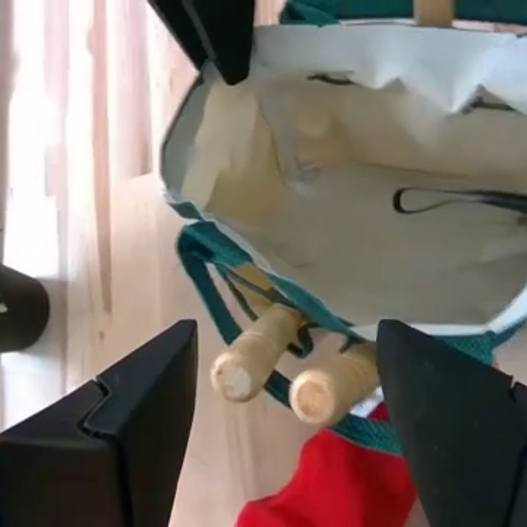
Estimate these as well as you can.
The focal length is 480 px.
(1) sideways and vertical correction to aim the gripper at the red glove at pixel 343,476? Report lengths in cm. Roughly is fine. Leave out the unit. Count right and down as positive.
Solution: +4, +12
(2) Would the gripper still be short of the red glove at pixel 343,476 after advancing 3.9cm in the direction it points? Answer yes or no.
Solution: Yes
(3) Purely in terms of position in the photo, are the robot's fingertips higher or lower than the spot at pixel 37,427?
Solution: Higher
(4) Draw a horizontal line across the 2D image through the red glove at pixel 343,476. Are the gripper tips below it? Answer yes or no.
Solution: No
